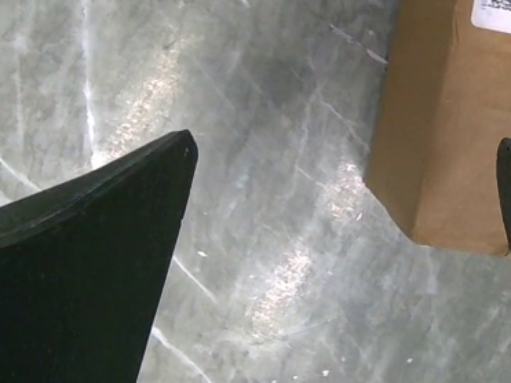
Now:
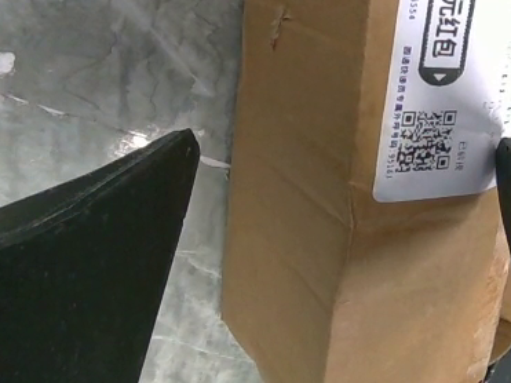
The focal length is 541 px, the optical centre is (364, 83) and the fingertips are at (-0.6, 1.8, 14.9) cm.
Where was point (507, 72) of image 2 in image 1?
out of view
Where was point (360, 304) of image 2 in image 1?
[457, 107]
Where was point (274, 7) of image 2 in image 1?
out of view
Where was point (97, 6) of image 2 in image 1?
out of view
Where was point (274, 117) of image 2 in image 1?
[418, 2]
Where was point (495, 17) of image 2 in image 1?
out of view
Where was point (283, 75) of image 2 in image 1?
out of view
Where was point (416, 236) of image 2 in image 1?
[504, 63]
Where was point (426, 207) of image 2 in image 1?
out of view
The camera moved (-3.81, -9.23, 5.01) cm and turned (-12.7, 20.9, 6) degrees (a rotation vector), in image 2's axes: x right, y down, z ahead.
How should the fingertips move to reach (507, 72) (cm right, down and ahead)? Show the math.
Match in image 1: out of view, so can't triangulate
Depth by eye ≈ 14.5 cm
Right of the camera = (x - centre x) × depth / focal length = (507 - 364) × 14.5 / 541 = 3.8 cm
Down from the camera = (y - centre y) × depth / focal length = (72 - 83) × 14.5 / 541 = -0.3 cm
Offset = (right, down, depth) - fingertips = (3.8, -0.3, 14.5) - (-0.6, 1.8, 14.9) = (4.4, -2.1, -0.4) cm
Is that point where the fingertips would close? maybe
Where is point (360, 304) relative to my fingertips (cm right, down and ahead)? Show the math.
Match in image 1: (457, 107)
Lens distortion: small
Without the rotation = (457, 107) rotated by (12.7, -20.9, -6) degrees = (252, -15)
Shift in y = -15 - 304 = -319 px
Pixels from centre = -15 - 83 = -98 px
Depth = (focal length × move down - pixels from centre × move ahead) / shift = (541 × (-9.23) - (-98) × 5.01) / (-319) = (-4993.43 - (-490.98)) / (-319) = -4502.45 / (-319) = 14.1 cm
Right of the camera = (x - centre x) × depth / focal length = (360 - 364) × 14.1 / 541 = -0.1 cm
Down from the camera = (y - centre y) × depth / focal length = (304 - 83) × 14.1 / 541 = 5.8 cm
Offset = (right, down, depth) - fingertips = (-0.1, 5.8, 14.1) - (-0.6, 1.8, 14.9) = (0.5, 4.0, -0.8) cm
Is that point where the fingertips would close? no
